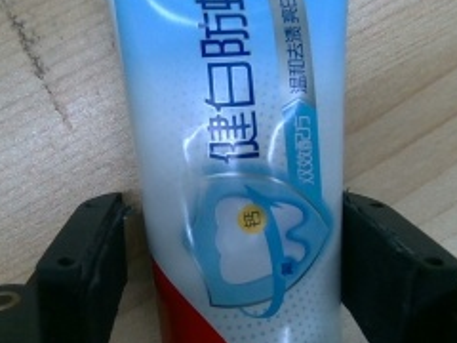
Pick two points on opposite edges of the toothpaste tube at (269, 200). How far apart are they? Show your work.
Physical span ≈ 4.1 cm
Edge pixels: (143, 200), (339, 200)
Apparent span = 339 - 143 = 196 px
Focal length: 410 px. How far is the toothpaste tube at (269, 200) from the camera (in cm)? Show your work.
Depth = focal length * physical span / apparent span = 410 * 4.1 / 196 = 8.6 cm
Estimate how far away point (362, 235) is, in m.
0.078
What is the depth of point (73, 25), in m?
0.102
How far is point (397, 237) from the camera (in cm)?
7.1
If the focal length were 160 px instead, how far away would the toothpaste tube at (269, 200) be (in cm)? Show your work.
Depth = focal length * physical span / apparent span = 160 * 4.1 / 196 = 3.3 cm
